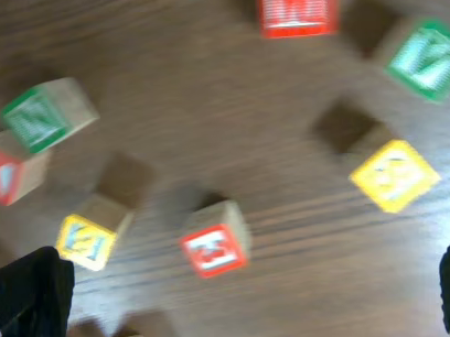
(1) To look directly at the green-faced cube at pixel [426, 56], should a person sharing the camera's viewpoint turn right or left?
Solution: right
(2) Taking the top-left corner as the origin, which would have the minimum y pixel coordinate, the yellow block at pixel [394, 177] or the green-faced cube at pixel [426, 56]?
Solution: the green-faced cube
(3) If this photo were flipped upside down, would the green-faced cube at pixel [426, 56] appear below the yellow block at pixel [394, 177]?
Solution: yes
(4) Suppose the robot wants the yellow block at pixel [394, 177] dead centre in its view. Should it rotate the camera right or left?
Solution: right
